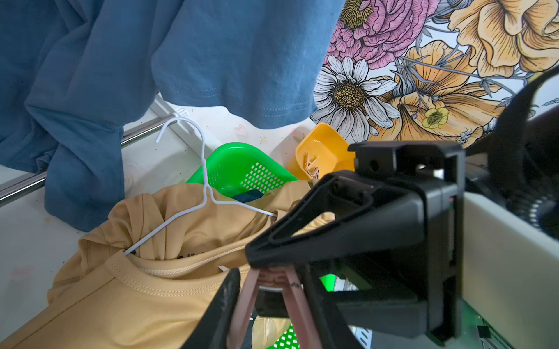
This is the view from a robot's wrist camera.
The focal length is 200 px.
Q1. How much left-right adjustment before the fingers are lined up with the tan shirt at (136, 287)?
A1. It's 5 inches left.

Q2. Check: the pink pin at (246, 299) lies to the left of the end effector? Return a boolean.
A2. true

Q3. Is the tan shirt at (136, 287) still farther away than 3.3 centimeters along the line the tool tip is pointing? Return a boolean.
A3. true

